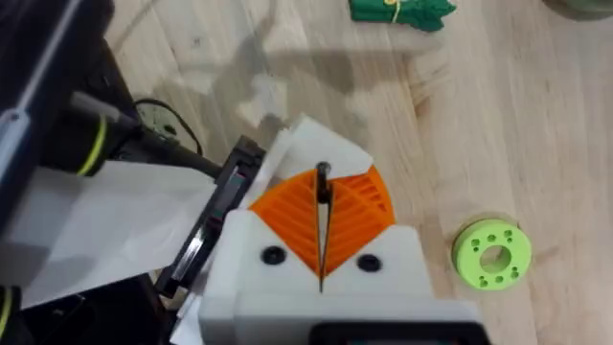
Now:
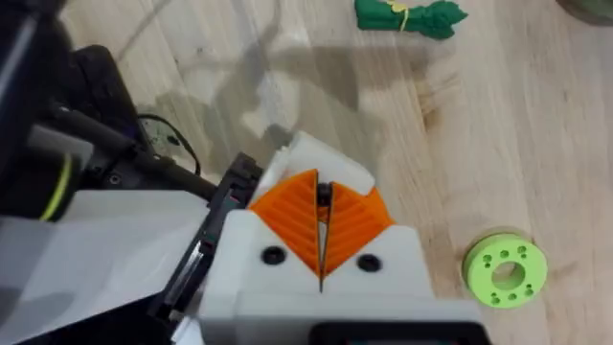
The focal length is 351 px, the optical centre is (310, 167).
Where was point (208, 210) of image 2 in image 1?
[215, 186]
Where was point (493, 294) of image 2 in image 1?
[481, 277]
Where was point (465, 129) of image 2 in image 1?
[454, 119]
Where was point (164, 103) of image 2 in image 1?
[161, 92]
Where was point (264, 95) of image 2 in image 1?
[261, 86]
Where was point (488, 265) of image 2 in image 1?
[476, 249]
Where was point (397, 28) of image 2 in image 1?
[390, 20]
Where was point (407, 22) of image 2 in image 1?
[399, 14]
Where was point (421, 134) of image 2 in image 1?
[413, 123]
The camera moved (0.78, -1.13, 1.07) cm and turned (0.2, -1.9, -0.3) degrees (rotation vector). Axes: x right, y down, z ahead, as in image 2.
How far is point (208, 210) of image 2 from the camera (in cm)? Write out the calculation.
In image 1: (215, 186)
Lens distortion: small
Without the rotation = (215, 186) rotated by (-0.2, 1.9, 0.3) degrees = (227, 187)
Disparity in y = 187 - 210 = -23 px
Pixels from centre = 187 - 167 = 20 px
Depth = (focal length * move down - pixels from centre * move ahead) / disparity = (351 * (-1.13) - 20 * 1.07) / (-23) = (-396.63 - 21.4) / (-23) = -418.03 / (-23) = 18.2 cm
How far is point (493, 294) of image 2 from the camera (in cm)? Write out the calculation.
In image 1: (481, 277)
Lens distortion: small
Without the rotation = (481, 277) rotated by (-0.2, 1.9, 0.3) degrees = (495, 281)
Disparity in y = 281 - 294 = -13 px
Pixels from centre = 281 - 167 = 114 px
Depth = (focal length * move down - pixels from centre * move ahead) / disparity = (351 * (-1.13) - 114 * 1.07) / (-13) = (-396.63 - 121.98) / (-13) = -518.61 / (-13) = 39.9 cm
